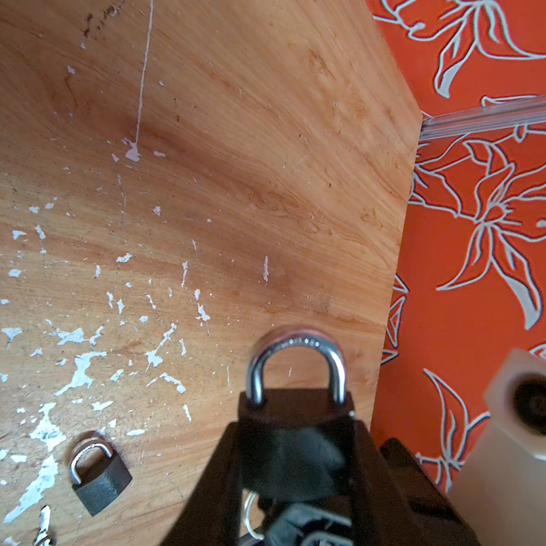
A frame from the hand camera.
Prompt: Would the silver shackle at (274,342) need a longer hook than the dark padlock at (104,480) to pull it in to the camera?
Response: no

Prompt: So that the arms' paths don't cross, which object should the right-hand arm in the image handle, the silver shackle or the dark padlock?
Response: the silver shackle

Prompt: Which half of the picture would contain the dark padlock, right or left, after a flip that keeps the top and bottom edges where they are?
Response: right

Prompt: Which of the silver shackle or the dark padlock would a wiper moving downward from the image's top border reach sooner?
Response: the silver shackle

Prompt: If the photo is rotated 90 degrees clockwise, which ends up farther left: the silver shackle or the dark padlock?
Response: the dark padlock

